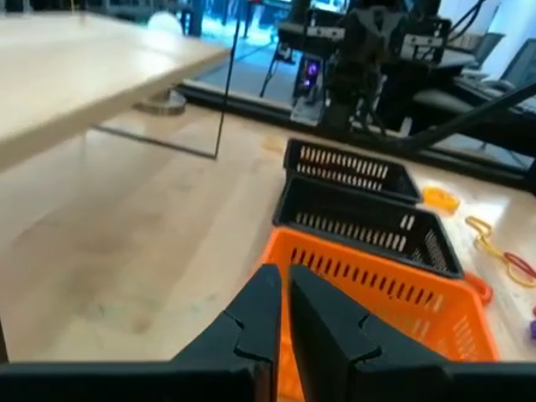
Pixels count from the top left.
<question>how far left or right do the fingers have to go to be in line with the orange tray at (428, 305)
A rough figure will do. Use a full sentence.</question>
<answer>Measured left/right from the fingertips, the orange tray sits 13 centimeters right.</answer>
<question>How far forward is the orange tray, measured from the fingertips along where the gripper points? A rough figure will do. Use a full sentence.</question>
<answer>Along the tool axis, the orange tray sits beyond the tool tip by 15 centimeters.</answer>
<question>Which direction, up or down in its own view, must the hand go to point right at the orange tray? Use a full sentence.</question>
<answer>From the wrist cam's viewpoint, getting the tool on the orange tray means going down.</answer>
